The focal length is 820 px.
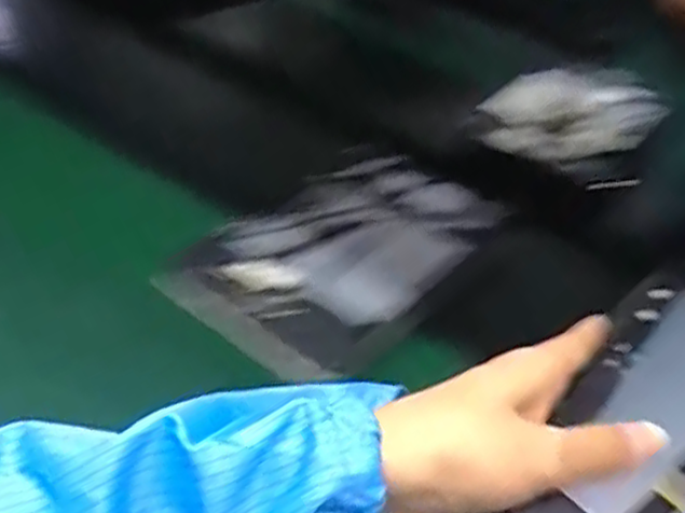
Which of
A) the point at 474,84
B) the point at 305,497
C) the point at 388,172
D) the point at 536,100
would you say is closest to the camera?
the point at 305,497

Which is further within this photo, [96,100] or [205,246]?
[96,100]

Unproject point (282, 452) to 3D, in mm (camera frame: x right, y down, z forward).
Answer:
(-22, 73, 302)

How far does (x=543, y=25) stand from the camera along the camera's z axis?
120.3 centimetres

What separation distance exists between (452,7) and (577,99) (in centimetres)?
39.6

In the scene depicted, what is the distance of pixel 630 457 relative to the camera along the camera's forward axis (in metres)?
0.334

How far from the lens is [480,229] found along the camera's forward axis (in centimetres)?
67.1

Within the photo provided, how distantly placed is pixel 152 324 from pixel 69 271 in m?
0.097

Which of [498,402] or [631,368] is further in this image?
[631,368]

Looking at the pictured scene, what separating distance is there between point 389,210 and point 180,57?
646 mm

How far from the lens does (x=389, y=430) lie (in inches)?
12.14

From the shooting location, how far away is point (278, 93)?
131.9 cm

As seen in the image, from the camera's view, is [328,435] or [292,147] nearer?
[328,435]

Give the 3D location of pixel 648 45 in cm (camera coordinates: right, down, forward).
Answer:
(42.9, -29.6, 115.1)

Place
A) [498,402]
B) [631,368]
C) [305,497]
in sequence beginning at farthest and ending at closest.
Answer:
[631,368]
[498,402]
[305,497]

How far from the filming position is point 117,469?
285 mm

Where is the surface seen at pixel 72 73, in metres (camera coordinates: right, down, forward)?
(-0.387, -0.262, 1.169)

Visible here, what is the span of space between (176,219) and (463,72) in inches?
26.11

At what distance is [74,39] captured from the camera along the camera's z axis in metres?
1.142

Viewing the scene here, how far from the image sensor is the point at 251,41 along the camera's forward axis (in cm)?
122.3

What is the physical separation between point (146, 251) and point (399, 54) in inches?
26.06

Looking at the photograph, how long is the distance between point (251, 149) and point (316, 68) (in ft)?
0.613

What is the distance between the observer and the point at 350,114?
137.7 centimetres
